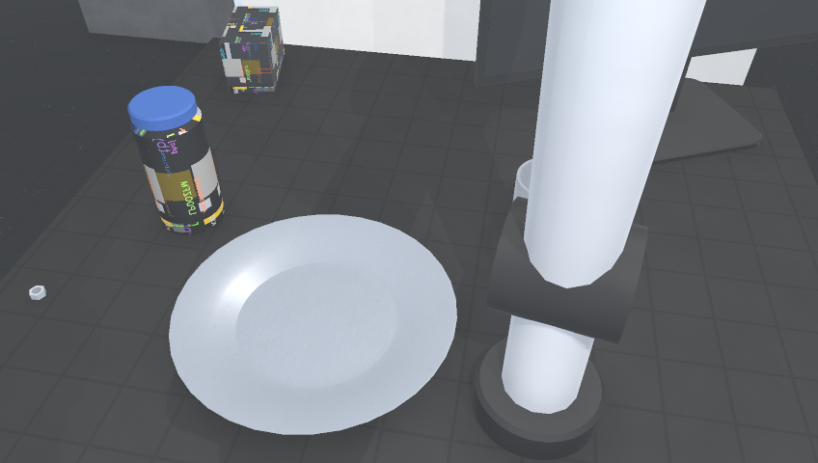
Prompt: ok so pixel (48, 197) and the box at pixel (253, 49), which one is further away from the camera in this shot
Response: pixel (48, 197)

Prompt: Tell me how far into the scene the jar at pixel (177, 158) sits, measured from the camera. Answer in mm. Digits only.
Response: 647

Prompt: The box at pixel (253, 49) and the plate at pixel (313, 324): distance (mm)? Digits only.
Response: 442

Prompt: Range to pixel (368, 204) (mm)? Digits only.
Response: 757

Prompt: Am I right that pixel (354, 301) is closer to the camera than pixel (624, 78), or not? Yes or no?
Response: no

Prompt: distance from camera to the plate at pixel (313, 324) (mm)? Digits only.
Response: 623

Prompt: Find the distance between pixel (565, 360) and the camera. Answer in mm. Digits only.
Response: 472

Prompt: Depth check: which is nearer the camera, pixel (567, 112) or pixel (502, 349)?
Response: pixel (567, 112)

